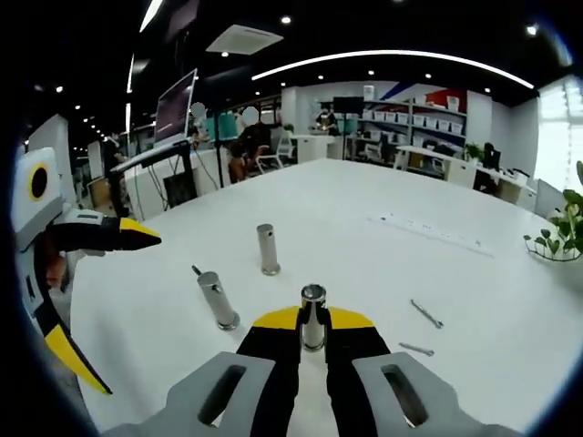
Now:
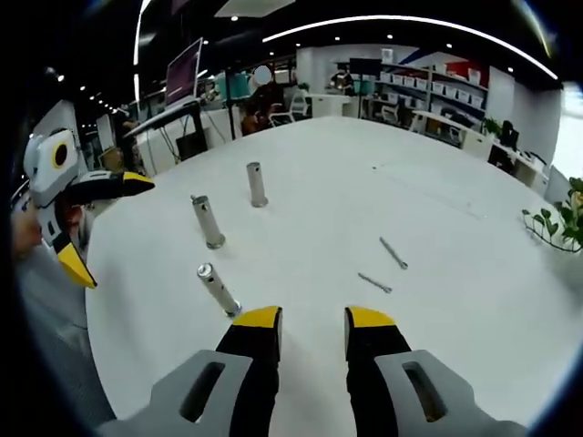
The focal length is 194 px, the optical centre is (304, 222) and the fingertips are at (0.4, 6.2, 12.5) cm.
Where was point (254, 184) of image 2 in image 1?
[266, 250]
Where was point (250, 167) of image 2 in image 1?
[262, 230]
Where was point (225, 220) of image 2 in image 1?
[235, 293]
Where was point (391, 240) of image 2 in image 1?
[420, 300]
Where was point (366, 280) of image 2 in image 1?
[408, 348]
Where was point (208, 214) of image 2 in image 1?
[220, 296]
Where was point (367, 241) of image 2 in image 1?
[397, 305]
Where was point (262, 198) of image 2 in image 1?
[275, 265]
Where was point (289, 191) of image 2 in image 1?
[301, 254]
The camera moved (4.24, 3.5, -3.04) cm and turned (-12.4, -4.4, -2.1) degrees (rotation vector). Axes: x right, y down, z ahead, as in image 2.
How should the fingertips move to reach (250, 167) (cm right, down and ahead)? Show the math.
Same point in image 1: (262, 230)
Lens distortion: too large to triangulate
Estimated depth ≈ 24.2 cm
Right of the camera ≈ -7.0 cm
Down from the camera ≈ -7.3 cm
From the fingertips = (right, down, depth) − fingertips = (-7.0, -7.3, 24.2) − (0.4, 6.2, 12.5) = (-7.4, -13.5, 11.7) cm
Between the fingers? no
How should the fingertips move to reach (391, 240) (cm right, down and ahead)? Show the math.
Same point in image 1: (420, 300)
Lens distortion: too large to triangulate
Estimated depth ≈ 22.0 cm
Right of the camera ≈ 10.7 cm
Down from the camera ≈ 2.3 cm
From the fingertips = (right, down, depth) − fingertips = (10.7, 2.3, 22.0) − (0.4, 6.2, 12.5) = (10.3, -3.9, 9.5) cm
Between the fingers? no
